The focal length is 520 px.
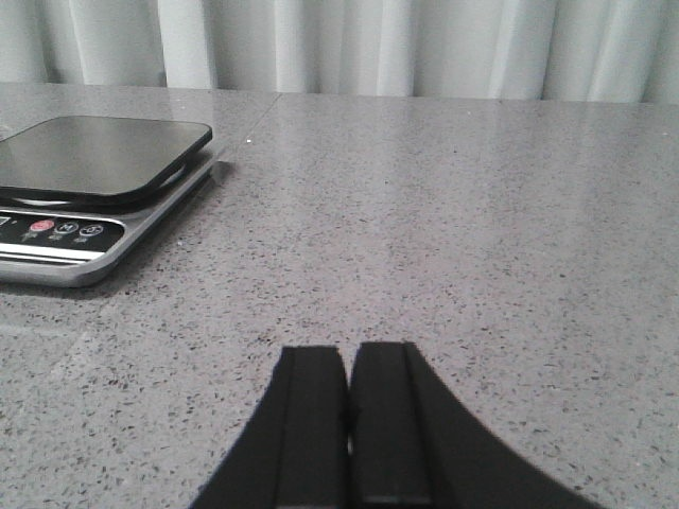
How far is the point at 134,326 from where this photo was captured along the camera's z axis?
0.252 m

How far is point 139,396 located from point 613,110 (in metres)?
0.602

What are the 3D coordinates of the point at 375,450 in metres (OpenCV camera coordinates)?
(0.006, 0.031, 0.078)

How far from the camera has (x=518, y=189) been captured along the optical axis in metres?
0.403

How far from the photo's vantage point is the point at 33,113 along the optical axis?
568 mm

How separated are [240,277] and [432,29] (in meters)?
0.494

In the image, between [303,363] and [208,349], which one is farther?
[208,349]

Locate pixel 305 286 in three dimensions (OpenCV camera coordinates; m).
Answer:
(-0.017, 0.024, 0.282)

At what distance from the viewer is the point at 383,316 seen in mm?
259

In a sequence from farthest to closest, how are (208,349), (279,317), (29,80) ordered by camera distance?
(29,80), (279,317), (208,349)

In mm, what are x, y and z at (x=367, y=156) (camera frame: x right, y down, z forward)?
(28, -76, 465)

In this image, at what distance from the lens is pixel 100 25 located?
66.8cm

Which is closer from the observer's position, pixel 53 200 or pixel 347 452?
pixel 347 452

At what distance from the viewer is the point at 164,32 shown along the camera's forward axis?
666mm

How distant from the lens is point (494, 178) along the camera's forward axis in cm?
42.2

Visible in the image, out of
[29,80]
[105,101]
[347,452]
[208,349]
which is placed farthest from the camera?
[29,80]

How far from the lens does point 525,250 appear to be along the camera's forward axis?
31.9 cm

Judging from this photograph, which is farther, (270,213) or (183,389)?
(270,213)

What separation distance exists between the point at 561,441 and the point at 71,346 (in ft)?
0.686

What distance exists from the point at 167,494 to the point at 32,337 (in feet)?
0.379

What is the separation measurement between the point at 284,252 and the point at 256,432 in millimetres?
236

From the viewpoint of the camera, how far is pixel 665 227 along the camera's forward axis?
13.73 inches

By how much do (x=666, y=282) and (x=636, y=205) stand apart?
0.350ft
